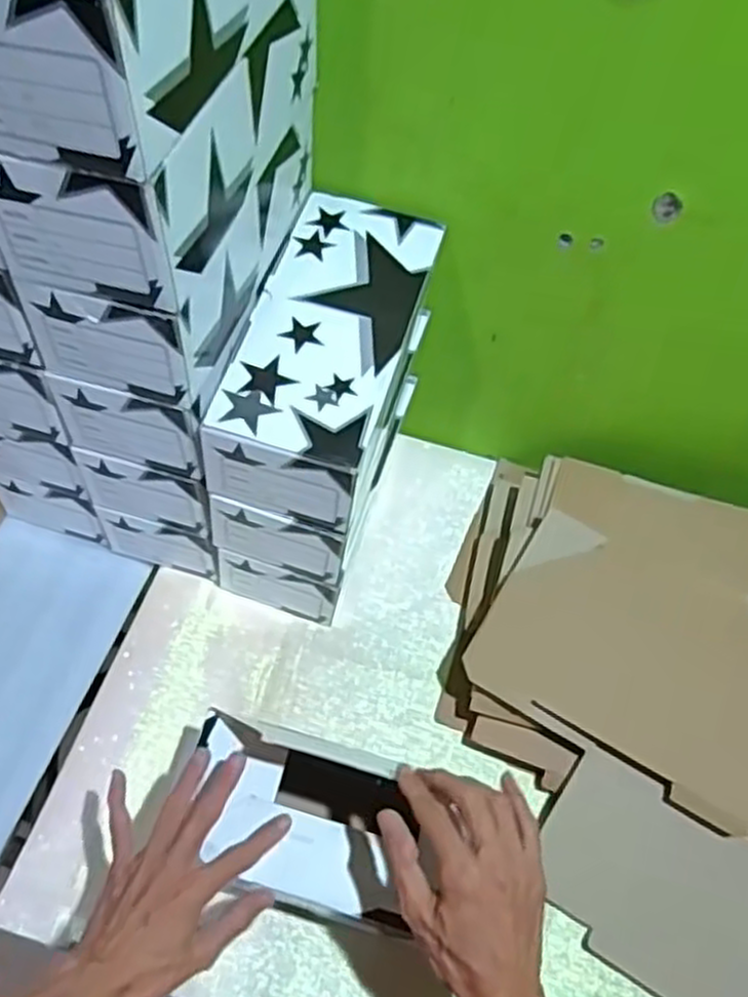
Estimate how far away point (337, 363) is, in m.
0.617
